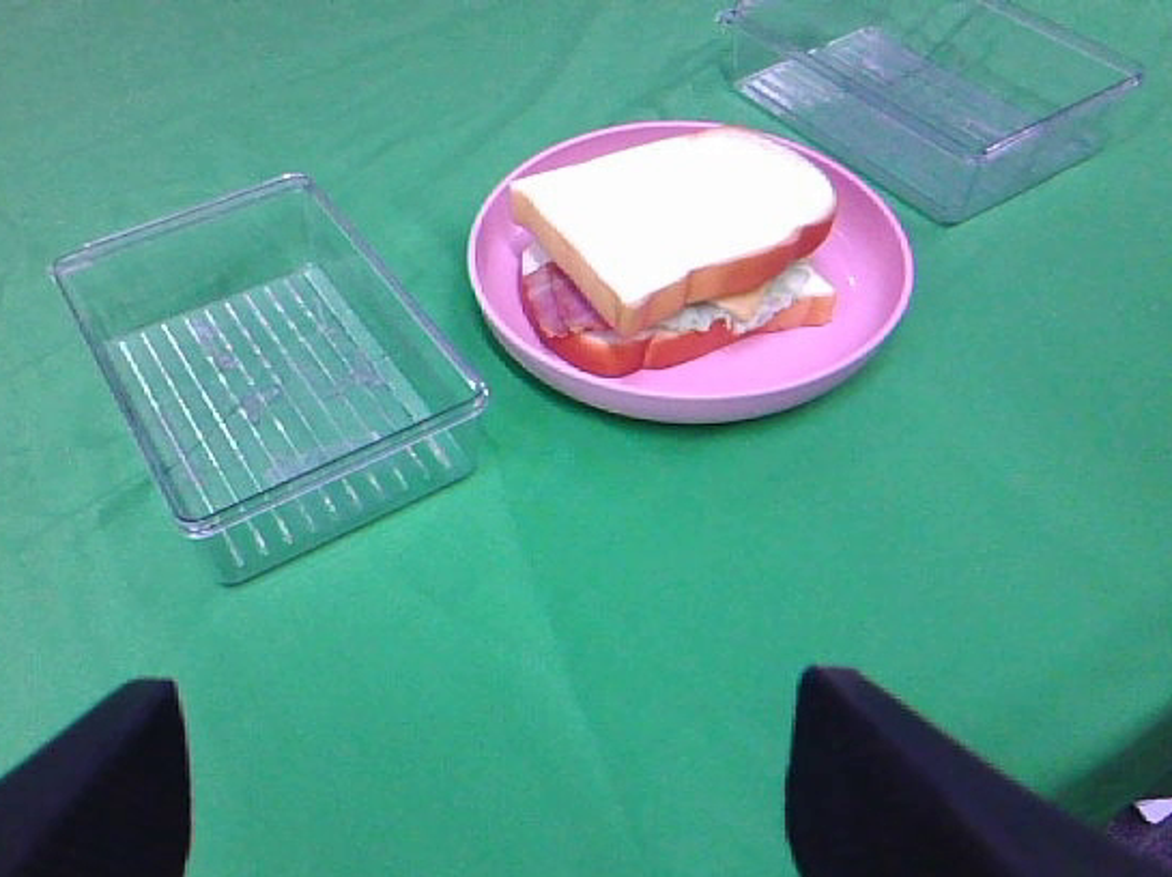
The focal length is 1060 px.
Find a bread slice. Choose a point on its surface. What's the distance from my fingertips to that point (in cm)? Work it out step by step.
Where the fingertips would meet: at (483, 747), depth ≈ 12.1 cm
Bread slice: at (667, 224), depth ≈ 48.9 cm
Ahead = object depth − fingertip depth = 48.9 − 12.1 = 36.8 cm
Right of the fingertips ≈ 8.5 cm
Down from the fingertips ≈ -14.4 cm
Total distance = √(ahead² + right² + down²) = √(36.8² + 8.5² + (-14.4)²) = 40.4 cm
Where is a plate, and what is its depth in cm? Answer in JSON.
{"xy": [762, 375], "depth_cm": 49.3}
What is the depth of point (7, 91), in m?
0.70
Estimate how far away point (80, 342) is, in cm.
53.4
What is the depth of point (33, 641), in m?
0.42
